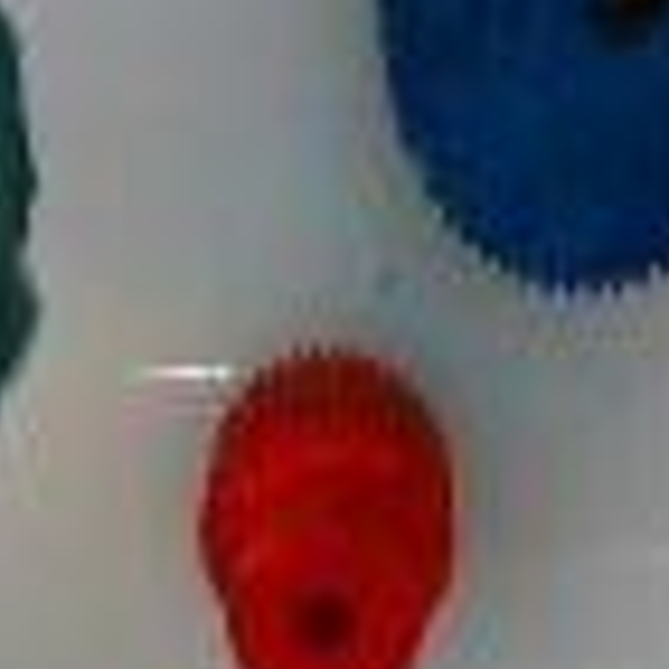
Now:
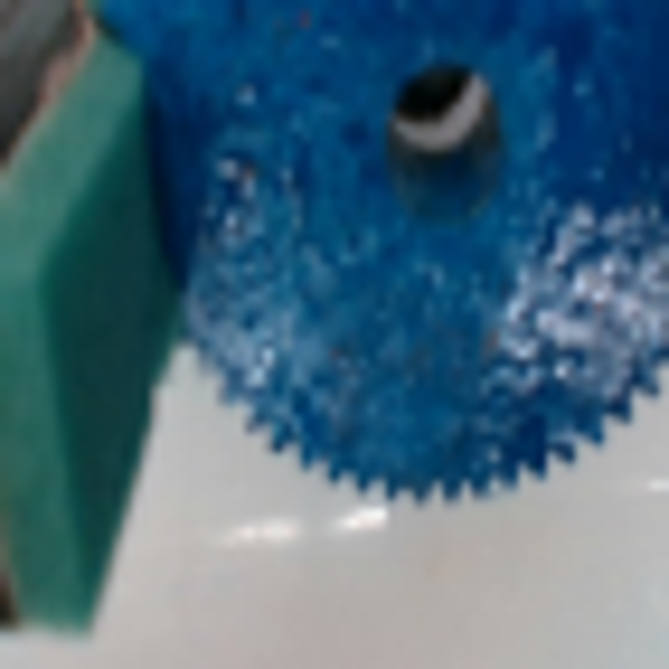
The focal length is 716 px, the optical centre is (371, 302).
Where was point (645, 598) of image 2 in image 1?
out of view
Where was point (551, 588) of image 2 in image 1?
out of view
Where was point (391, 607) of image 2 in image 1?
out of view
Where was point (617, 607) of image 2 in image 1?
out of view
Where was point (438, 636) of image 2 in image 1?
out of view
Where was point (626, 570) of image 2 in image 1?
out of view
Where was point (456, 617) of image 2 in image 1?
out of view
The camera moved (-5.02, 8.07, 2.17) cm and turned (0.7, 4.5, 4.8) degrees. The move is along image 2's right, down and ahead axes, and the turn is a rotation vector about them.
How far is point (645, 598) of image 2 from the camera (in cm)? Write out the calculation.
Same point in image 1: out of view, so can't triangulate
Estimated depth ≈ 34.6 cm
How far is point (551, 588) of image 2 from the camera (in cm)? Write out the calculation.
Same point in image 1: out of view, so can't triangulate
Estimated depth ≈ 33.5 cm
